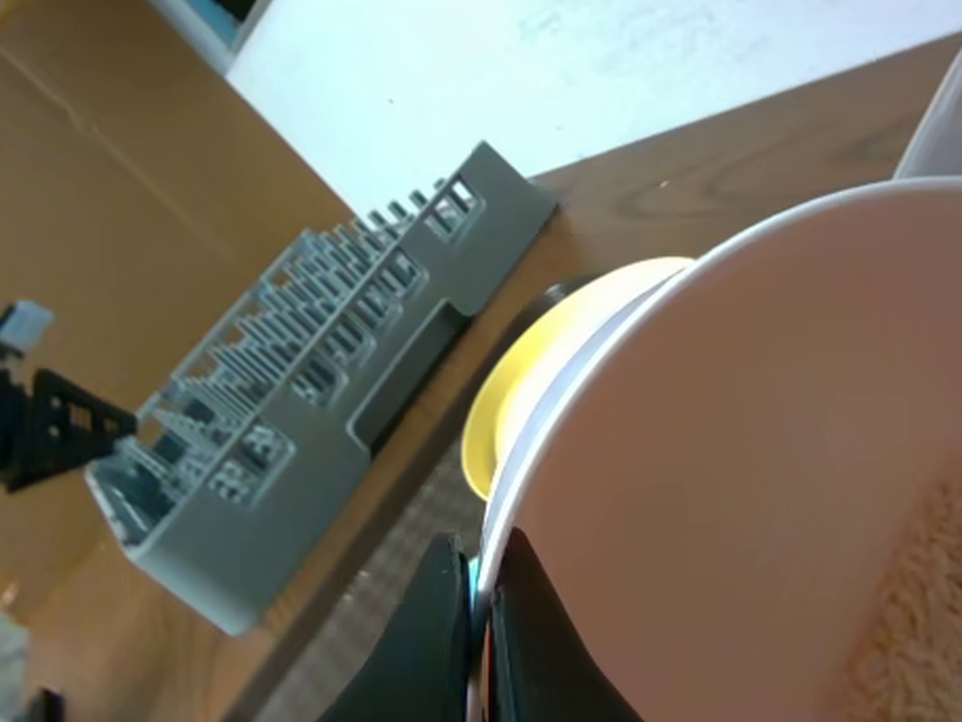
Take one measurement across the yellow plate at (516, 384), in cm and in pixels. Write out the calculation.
Real span ≈ 17.3 cm
Edges: (463, 463), (636, 264)
Span in pixels = √((636 - 463)² + (463 - 264)²) = 264 px
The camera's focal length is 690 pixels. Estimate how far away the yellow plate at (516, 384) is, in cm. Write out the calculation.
Distance from the camera = focal length × real span / span in pixels = 690 × 17.3 / 264 = 45.2 cm
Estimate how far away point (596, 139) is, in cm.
70.2
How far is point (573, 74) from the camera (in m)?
0.652
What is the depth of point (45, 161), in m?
0.988
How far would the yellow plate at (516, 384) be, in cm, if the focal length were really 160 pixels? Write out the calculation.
Distance from the camera = focal length × real span / span in pixels = 160 × 17.3 / 264 = 10.5 cm
